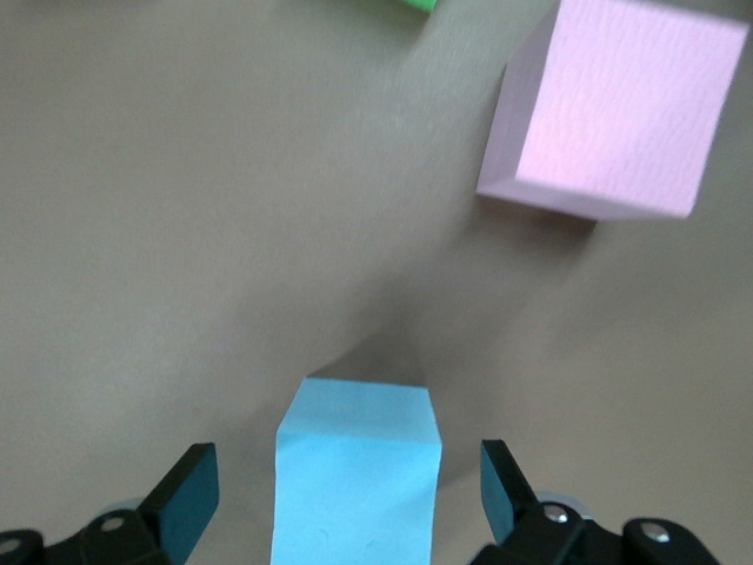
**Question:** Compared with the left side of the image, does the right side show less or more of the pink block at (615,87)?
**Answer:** more

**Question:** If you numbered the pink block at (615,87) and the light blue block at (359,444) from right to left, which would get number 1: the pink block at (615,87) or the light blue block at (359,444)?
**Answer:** the pink block

